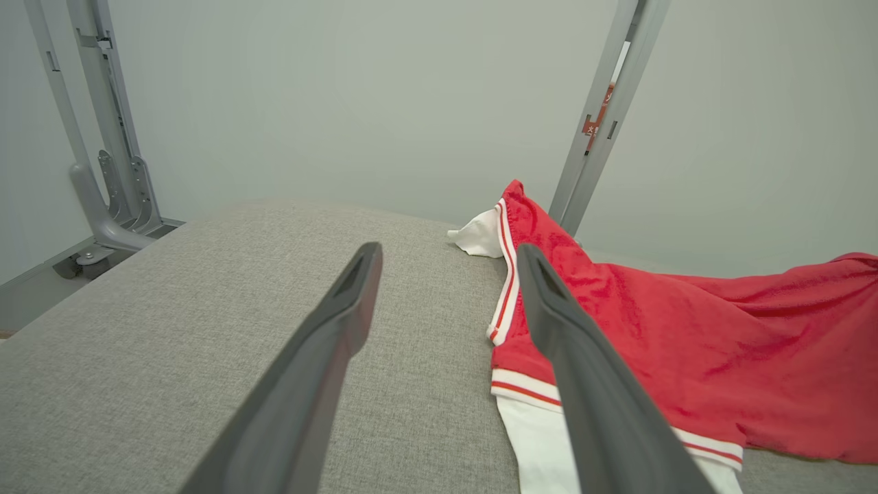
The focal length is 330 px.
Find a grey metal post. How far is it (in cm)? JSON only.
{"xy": [638, 18], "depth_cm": 55.7}
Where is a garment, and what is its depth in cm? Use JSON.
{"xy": [748, 350], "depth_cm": 27.5}
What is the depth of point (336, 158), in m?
0.731
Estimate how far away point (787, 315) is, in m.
0.301
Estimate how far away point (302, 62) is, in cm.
64.5
